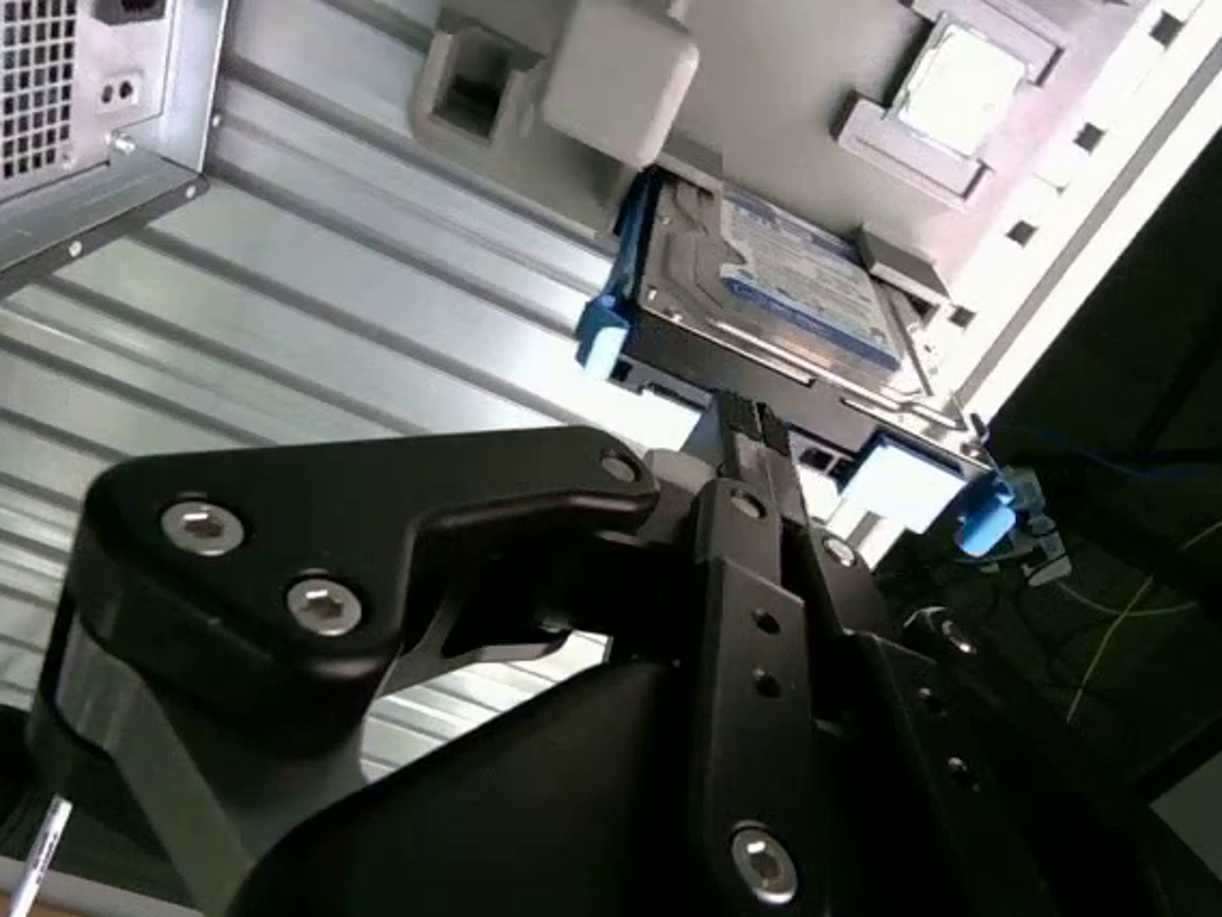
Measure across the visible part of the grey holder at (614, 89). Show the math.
Real size ≈ 2.9 cm
Opposite edges: (555, 50), (681, 106)
Size in the image = √((681 − 555)² + (106 − 50)²) = 138 px
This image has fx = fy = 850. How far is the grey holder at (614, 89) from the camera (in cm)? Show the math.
Depth = focal length × real size ÷ size in the image = 850 × 2.9 ÷ 138 = 17.9 cm
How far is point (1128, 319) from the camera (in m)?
1.216
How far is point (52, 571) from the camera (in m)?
0.451
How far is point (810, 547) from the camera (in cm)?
12.5
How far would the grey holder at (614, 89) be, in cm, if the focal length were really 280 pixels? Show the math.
Depth = focal length × real size ÷ size in the image = 280 × 2.9 ÷ 138 = 5.9 cm
